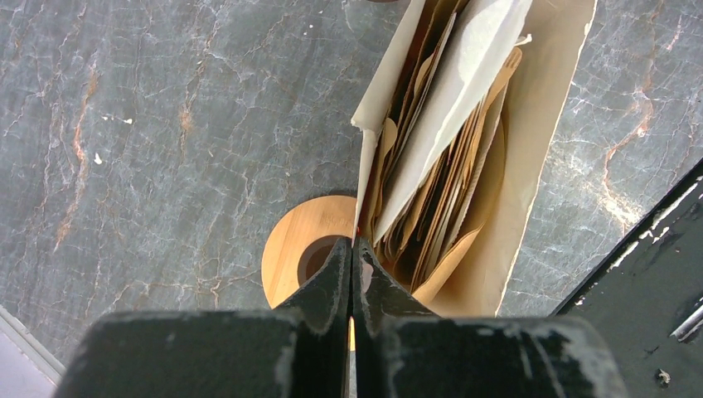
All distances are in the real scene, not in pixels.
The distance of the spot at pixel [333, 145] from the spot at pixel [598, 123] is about 0.199 m.
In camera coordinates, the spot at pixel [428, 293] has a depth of 0.147 m.
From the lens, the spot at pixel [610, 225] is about 0.264 m away.
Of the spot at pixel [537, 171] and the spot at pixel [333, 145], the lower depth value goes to the spot at pixel [537, 171].
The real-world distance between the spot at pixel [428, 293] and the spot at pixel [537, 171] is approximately 0.064 m.
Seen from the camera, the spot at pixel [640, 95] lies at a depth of 0.256 m.
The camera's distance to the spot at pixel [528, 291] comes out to 0.275 m.
